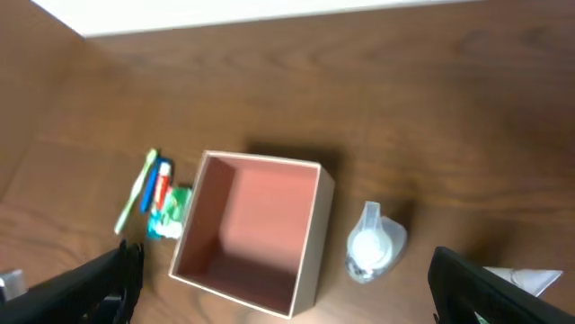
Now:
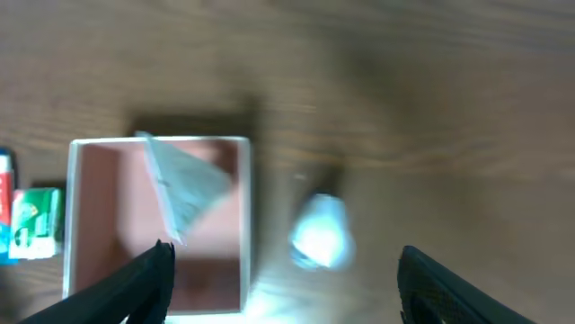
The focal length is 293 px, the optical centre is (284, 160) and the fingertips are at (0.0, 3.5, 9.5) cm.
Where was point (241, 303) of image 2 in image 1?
[290, 310]
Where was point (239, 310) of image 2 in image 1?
[287, 314]
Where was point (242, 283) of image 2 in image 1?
[295, 294]
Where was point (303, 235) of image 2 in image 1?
[356, 246]
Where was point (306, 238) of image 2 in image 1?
[358, 248]
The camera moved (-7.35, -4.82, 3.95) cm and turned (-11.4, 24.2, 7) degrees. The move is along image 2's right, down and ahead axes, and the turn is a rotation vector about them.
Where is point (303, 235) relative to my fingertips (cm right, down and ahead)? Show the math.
Same point in image 1: (356, 246)
Lens distortion: small
With the camera's turn undone = (356, 246) rotated by (11.4, -24.2, -7) degrees = (236, 182)
Disparity in x = 236 − 303 = -67 px
Pixels from centre = 236 − 284 = -48 px
Depth = (focal length × move right − pixels from centre × move ahead) ÷ disparity = (293 × (-7.35) − (-48) × 3.95) ÷ (-67) = (-2153.55 − (-189.6)) ÷ (-67) = -1963.95 ÷ (-67) = 29.3 cm
Right of the camera = (x − centre x) × depth ÷ focal length = (303 − 284) × 29.3 ÷ 293 = 1.9 cm
Down from the camera = (y − centre y) × depth ÷ focal length = (235 − 160) × 29.3 ÷ 293 = 7.5 cm
From the fingertips = (right, down, depth) − fingertips = (1.9, 7.5, 29.3) − (0.0, 3.5, 9.5) = (1.9, 4.0, 19.8) cm
Is that point where the fingertips would close? no
